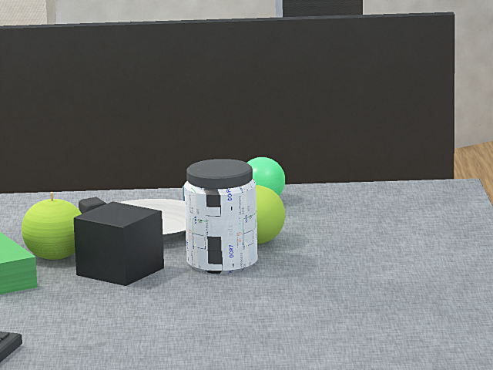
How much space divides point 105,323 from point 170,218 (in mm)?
355

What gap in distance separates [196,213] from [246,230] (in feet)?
0.202

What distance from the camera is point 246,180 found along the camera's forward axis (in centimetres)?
229.9

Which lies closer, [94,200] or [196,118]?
[94,200]

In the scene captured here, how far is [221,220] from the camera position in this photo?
7.519 feet

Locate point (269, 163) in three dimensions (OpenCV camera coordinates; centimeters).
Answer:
(2.9, -2.7, 254.8)

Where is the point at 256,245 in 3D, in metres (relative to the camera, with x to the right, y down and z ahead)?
(0.011, 0.069, 2.332)

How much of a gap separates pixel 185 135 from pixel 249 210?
2.258 feet

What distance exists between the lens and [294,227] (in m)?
2.473

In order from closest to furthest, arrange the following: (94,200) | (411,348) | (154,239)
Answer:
(411,348) → (154,239) → (94,200)

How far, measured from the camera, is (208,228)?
2.297m

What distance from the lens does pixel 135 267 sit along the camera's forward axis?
229.4cm

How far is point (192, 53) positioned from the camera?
2.945 m

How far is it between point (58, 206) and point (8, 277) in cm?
12.8

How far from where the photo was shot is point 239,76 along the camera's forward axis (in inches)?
116.42

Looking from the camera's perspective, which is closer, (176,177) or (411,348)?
(411,348)

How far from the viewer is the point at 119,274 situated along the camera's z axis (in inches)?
89.96
